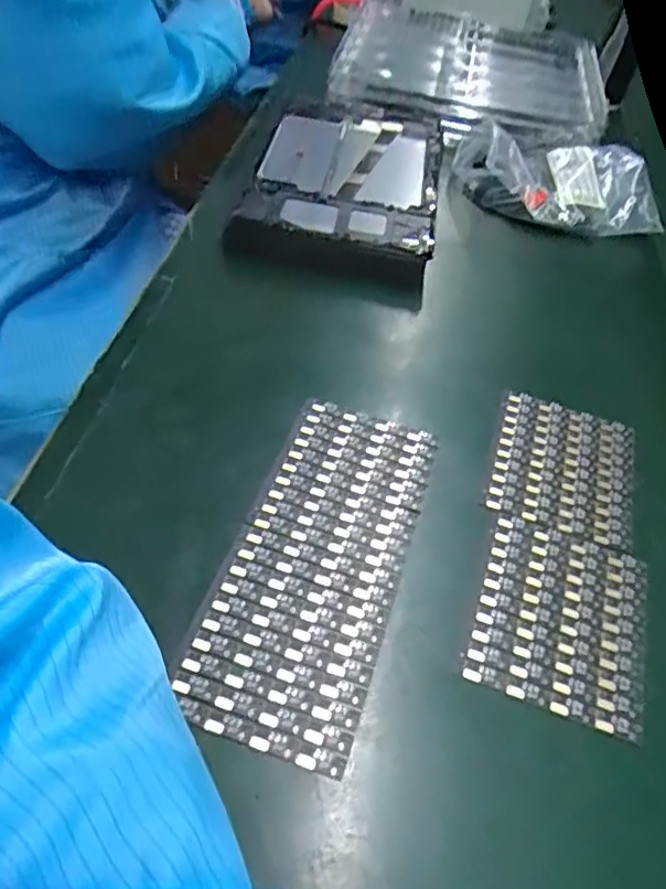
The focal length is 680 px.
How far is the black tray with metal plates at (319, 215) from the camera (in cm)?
60.3
